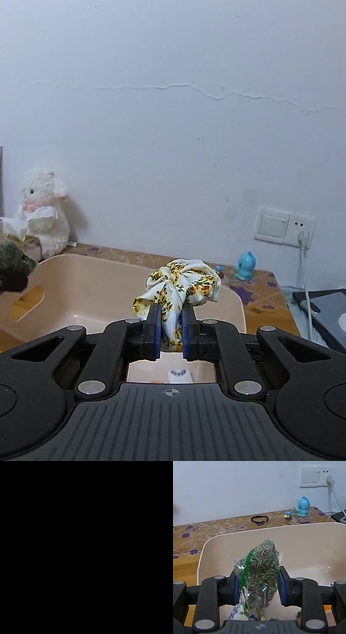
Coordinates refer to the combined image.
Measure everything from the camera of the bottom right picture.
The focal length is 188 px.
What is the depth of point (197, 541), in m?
0.557
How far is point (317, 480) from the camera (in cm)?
75.5
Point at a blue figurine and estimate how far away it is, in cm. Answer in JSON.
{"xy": [302, 506], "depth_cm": 68.9}
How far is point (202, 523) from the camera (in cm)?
65.8
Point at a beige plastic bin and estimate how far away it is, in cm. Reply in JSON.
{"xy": [310, 537], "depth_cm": 39.3}
